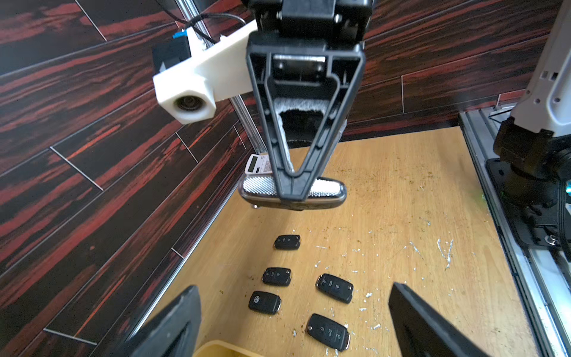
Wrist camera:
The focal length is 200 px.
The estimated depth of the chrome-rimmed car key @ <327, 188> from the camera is 111 millimetres.
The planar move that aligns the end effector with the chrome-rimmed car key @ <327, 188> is 19 millimetres to the right and 34 millimetres up.
